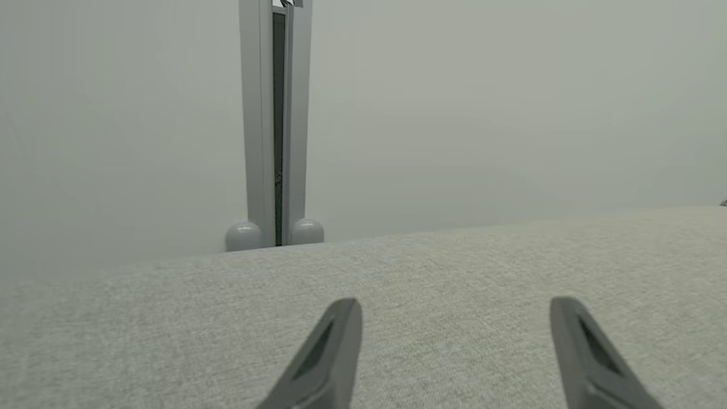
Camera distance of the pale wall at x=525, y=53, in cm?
About 61.8 centimetres
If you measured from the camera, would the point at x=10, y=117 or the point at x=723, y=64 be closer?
The point at x=10, y=117
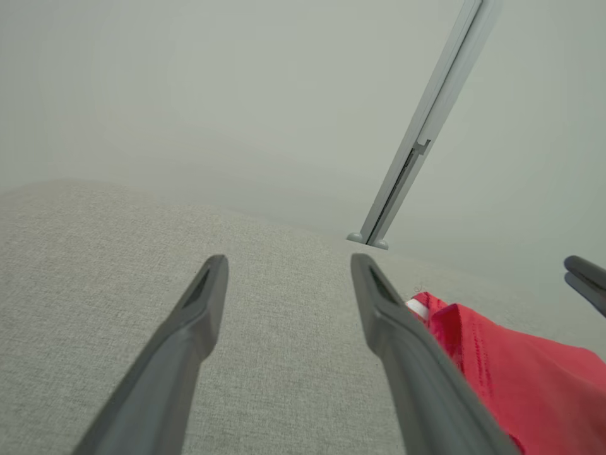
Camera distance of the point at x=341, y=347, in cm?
About 24.3 centimetres
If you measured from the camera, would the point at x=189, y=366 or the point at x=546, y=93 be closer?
The point at x=189, y=366
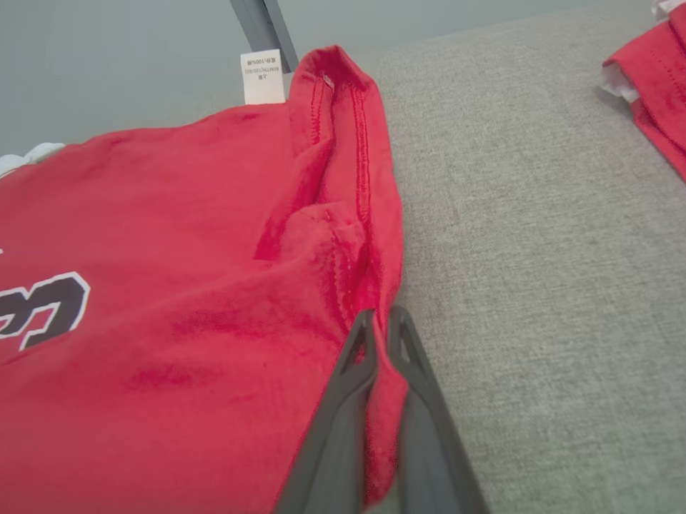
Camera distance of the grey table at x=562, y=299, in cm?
About 10.6 centimetres
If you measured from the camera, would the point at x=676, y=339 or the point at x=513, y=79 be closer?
The point at x=676, y=339
